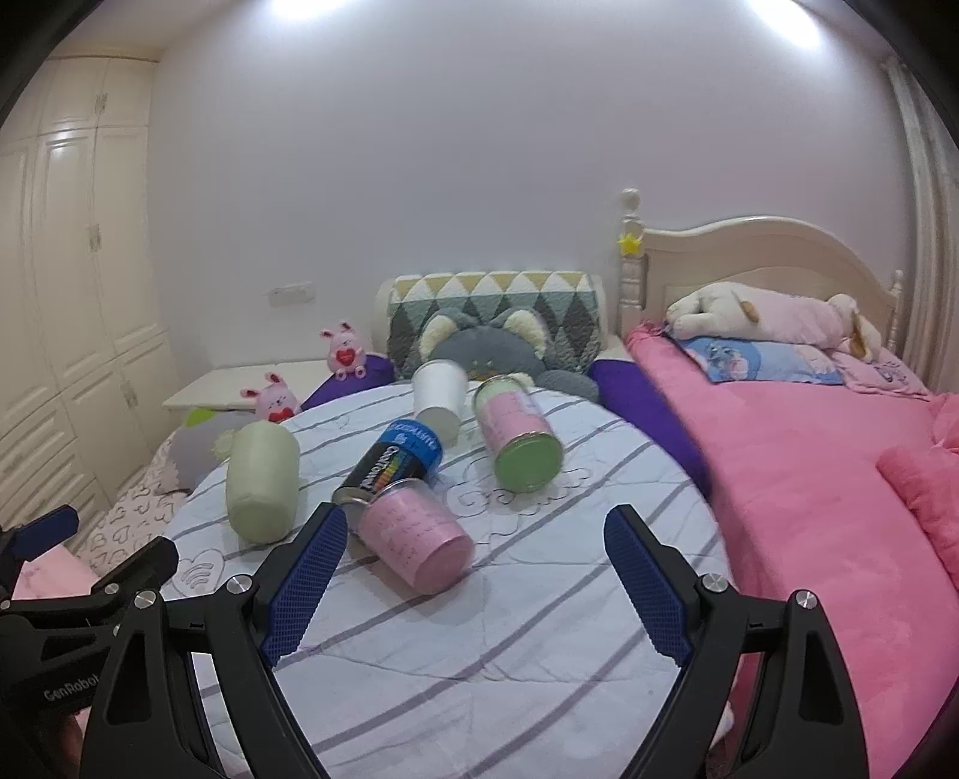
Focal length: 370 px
Q: In comparison to the pink cup at x=414, y=534, how is the white paper cup at x=437, y=380 placed relative to the camera: closer or farther?
A: farther
Q: Does the green lid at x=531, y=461 have a width below 9 centimetres?
A: yes
Q: Which direction on screen, down or up, brings the pink cup at x=414, y=534 to the white paper cup at x=437, y=380?
A: up
